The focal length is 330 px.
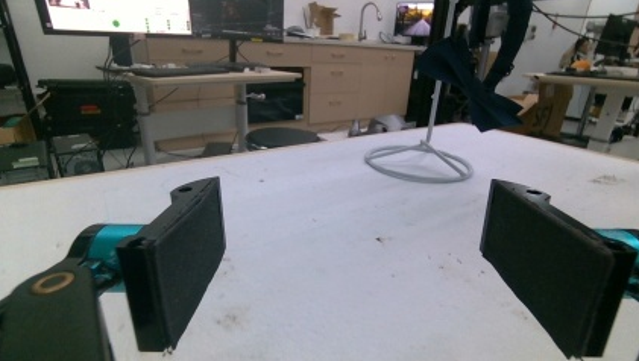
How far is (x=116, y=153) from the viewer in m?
2.30

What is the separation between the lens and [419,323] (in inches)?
7.07

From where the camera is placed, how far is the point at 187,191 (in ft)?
0.29

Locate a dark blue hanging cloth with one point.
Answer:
(468, 87)

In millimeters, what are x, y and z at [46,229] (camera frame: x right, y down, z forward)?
(-207, 37, 249)

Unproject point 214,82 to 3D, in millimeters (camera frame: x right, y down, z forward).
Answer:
(-451, -422, 1420)

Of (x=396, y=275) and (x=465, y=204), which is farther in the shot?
(x=465, y=204)

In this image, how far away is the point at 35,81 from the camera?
2.37 meters

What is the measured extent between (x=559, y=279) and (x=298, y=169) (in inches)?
13.20

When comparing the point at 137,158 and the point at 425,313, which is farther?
the point at 137,158

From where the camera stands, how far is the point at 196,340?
162mm

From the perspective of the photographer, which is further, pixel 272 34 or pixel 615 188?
pixel 272 34

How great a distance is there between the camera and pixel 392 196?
33.6 centimetres

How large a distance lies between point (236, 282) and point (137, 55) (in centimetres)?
272.1

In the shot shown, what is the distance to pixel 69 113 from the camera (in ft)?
7.30

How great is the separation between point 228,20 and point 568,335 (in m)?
2.00

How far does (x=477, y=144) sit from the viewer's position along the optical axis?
54.6 centimetres

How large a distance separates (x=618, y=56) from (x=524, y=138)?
6.392ft
